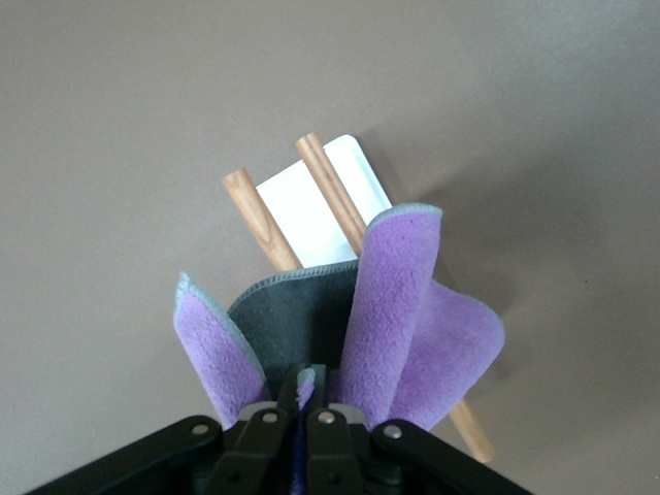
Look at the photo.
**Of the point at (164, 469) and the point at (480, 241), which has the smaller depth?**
That would be the point at (164, 469).

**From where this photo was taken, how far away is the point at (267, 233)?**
Around 21.8 cm.

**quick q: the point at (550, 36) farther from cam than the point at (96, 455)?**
No

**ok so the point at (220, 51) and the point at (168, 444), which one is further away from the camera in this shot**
The point at (220, 51) is deeper.

